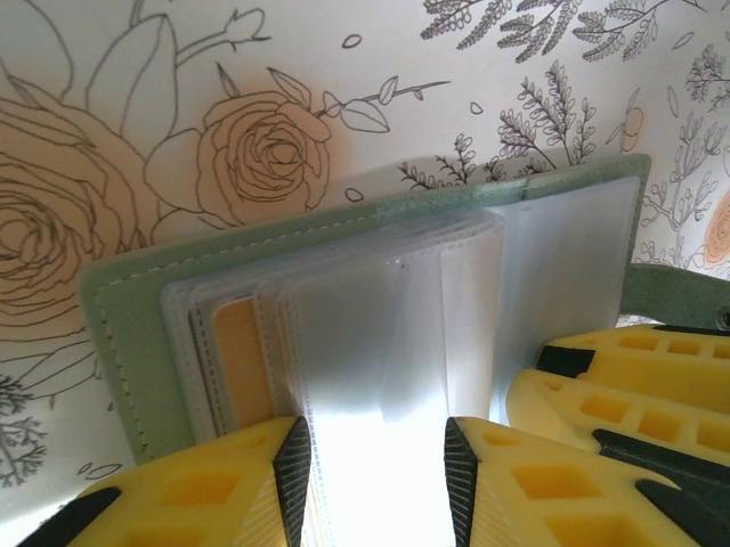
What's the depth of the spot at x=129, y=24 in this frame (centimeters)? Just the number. 6.6
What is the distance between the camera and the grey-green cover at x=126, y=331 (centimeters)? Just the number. 8.0
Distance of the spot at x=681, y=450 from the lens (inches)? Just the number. 3.5
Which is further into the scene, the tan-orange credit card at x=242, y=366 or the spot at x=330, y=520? spot at x=330, y=520
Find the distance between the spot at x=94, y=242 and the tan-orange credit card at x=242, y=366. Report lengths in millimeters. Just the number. 34
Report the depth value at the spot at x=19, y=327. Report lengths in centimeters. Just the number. 7.2
